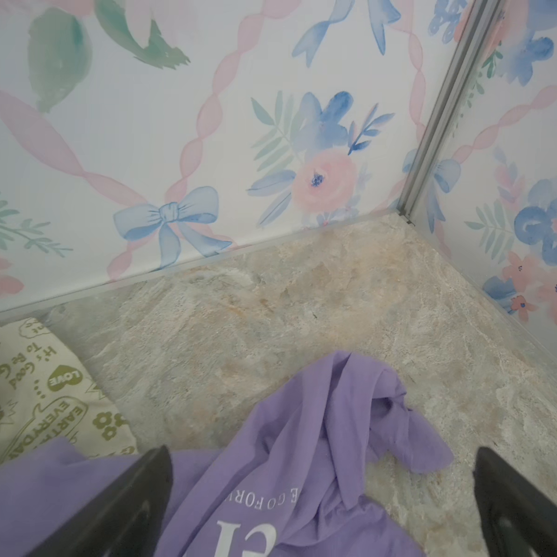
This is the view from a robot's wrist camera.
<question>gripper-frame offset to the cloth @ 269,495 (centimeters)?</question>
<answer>Left by 3.9 cm, down by 16.8 cm and forward by 9.4 cm.</answer>
